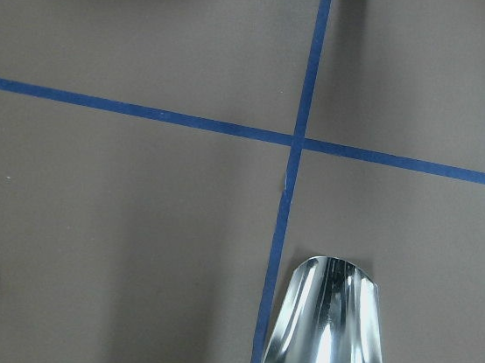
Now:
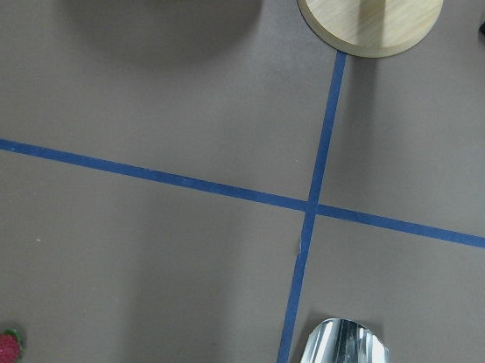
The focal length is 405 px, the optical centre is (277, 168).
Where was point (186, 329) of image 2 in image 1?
[166, 268]
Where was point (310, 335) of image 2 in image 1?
[294, 273]
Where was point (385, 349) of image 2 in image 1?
[374, 287]
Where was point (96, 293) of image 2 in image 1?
[71, 232]
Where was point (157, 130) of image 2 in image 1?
[131, 61]
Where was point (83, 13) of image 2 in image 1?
out of view
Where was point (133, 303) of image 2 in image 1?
[110, 242]
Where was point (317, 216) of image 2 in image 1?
[303, 151]
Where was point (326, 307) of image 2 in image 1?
[312, 245]
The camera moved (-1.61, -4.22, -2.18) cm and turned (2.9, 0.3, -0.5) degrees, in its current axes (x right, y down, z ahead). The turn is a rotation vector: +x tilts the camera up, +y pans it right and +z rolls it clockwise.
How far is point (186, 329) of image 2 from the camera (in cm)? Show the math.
In image 1: (166, 268)
Lens distortion: small
Corrected for the turn = (166, 268) rotated by (-2.9, -0.3, 0.5) degrees = (161, 289)
Disparity in y = 289 - 329 = -40 px
Pixels from centre = 289 - 168 = 121 px
Depth = (focal length * move down - pixels from centre * move ahead) / disparity = (405 * (-4.22) - 121 * (-2.18)) / (-40) = (-1709.1 - (-263.78)) / (-40) = -1445.32 / (-40) = 36.1 cm
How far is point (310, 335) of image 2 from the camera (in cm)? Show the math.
In image 1: (294, 273)
Lens distortion: small
Corrected for the turn = (294, 273) rotated by (-2.9, -0.3, 0.5) degrees = (291, 295)
Disparity in y = 295 - 335 = -40 px
Pixels from centre = 295 - 168 = 127 px
Depth = (focal length * move down - pixels from centre * move ahead) / disparity = (405 * (-4.22) - 127 * (-2.18)) / (-40) = (-1709.1 - (-276.86)) / (-40) = -1432.24 / (-40) = 35.8 cm
